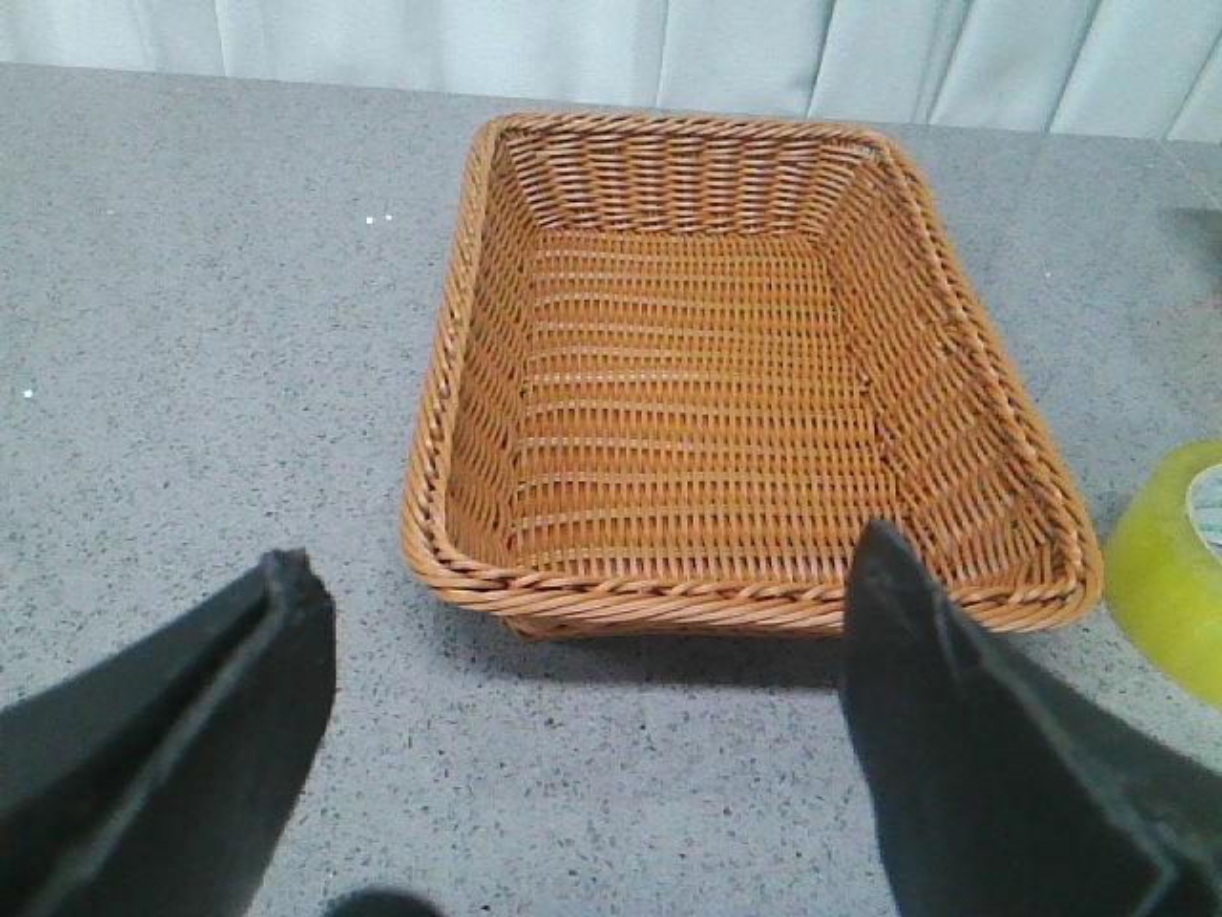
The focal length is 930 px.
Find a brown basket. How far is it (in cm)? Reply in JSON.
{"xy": [718, 348], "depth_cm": 47.7}
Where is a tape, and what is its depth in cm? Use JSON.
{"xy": [1165, 545], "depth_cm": 35.9}
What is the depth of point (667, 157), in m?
0.538
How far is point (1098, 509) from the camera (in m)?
0.430
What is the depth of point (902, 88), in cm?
69.5
